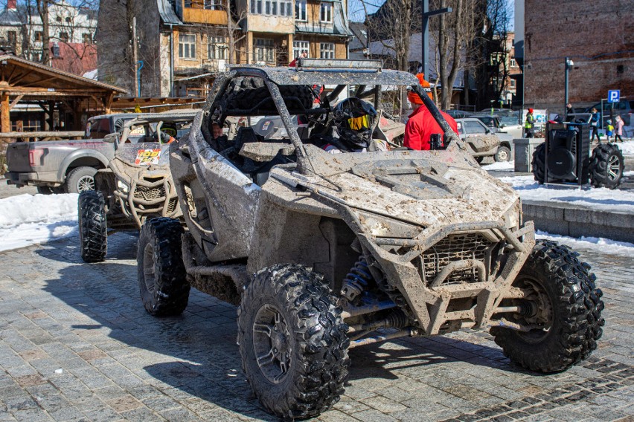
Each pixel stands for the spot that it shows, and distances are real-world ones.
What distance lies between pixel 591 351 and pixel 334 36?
178 ft

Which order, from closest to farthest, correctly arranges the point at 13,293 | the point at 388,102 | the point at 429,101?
1. the point at 429,101
2. the point at 13,293
3. the point at 388,102

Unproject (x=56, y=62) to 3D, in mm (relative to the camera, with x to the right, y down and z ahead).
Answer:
(-25137, -14420, 72000)

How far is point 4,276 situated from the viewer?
9070 millimetres

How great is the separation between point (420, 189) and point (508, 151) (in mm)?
23068

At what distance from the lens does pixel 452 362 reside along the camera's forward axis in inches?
215

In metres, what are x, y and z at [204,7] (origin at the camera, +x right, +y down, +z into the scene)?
(-7.94, -14.33, 52.47)

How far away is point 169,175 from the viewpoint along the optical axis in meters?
9.77

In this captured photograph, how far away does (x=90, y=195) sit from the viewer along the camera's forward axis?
32.7 ft

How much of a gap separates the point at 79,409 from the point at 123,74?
54.4 meters

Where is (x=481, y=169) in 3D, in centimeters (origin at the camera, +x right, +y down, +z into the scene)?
(117, -29, 529)

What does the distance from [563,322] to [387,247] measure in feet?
4.54

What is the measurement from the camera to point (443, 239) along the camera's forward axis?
4328 millimetres

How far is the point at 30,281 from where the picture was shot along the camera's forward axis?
8.77m

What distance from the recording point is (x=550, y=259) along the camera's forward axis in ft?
15.7

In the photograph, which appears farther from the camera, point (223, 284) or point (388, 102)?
point (388, 102)

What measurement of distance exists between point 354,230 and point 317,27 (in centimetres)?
5458

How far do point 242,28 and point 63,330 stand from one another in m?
49.1

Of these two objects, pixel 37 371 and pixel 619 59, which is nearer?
pixel 37 371

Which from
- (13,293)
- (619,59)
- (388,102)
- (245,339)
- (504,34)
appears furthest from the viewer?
(504,34)

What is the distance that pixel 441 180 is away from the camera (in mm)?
4840

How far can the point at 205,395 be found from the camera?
4.77 meters

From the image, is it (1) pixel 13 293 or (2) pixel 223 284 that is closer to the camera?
(2) pixel 223 284
